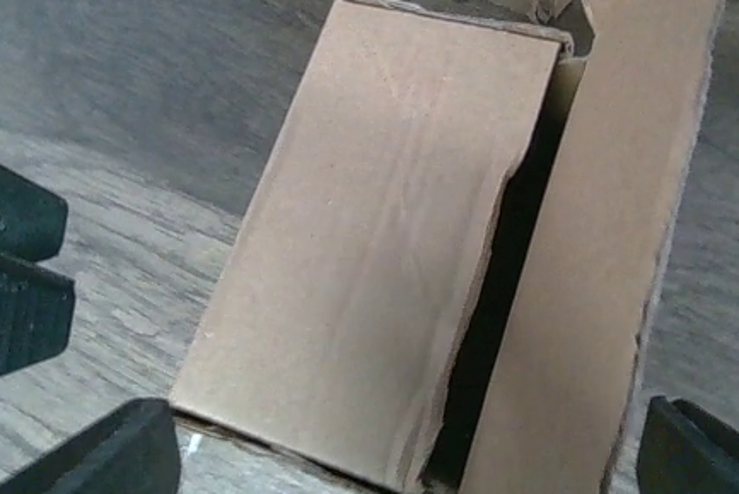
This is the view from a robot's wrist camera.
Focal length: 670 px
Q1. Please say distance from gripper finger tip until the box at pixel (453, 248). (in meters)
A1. roughly 0.054 m

